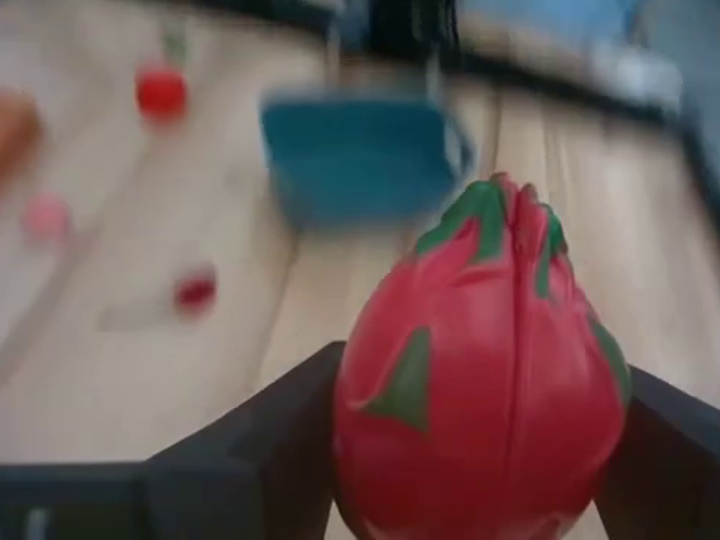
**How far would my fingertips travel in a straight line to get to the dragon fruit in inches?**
1.6

